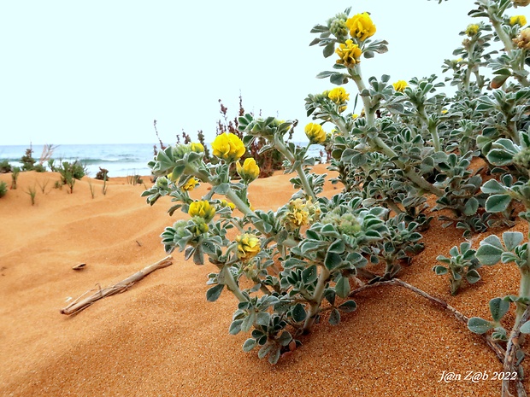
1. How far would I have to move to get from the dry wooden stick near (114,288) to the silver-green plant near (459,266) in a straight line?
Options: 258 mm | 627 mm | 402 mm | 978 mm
258 mm
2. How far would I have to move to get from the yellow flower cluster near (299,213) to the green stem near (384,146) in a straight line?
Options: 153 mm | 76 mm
76 mm
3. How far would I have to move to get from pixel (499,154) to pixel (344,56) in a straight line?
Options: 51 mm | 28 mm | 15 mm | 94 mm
94 mm
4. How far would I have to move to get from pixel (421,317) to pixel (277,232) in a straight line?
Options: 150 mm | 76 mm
76 mm
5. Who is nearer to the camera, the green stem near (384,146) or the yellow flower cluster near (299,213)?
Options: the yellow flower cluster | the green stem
the yellow flower cluster
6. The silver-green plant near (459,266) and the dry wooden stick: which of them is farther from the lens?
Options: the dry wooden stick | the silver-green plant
the dry wooden stick
